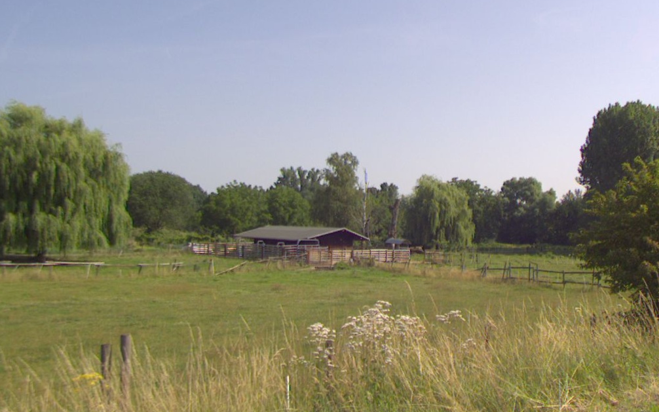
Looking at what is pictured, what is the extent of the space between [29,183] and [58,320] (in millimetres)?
34996

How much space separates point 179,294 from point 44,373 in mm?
19818

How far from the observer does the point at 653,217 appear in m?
12.3

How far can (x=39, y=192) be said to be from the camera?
185ft

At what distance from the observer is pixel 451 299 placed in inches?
1261

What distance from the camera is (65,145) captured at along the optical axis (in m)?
56.7

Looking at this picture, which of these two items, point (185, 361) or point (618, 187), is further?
point (185, 361)

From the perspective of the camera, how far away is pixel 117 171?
61.4 m

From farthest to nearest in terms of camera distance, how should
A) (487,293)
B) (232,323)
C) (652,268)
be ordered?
(487,293) > (232,323) > (652,268)

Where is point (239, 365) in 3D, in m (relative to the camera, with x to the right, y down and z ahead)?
(-2.08, 3.61, 15.28)

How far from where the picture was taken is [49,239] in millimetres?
55191

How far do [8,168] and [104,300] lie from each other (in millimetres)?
29689

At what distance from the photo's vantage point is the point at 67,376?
47.4 ft

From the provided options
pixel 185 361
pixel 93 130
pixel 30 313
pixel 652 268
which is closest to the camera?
pixel 652 268

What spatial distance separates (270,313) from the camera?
26.1 m

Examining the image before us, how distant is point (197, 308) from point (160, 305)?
99.8 inches

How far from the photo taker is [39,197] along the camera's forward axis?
56.1 m

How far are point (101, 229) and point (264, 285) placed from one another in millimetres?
24168

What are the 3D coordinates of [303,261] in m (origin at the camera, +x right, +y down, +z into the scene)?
(-2.52, 5.55, 66.51)

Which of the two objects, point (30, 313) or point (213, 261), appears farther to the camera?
point (213, 261)

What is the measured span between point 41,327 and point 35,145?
126 ft

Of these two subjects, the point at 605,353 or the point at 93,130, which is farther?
the point at 93,130

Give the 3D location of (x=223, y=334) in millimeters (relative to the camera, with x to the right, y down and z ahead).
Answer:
(-3314, 3933, 20691)
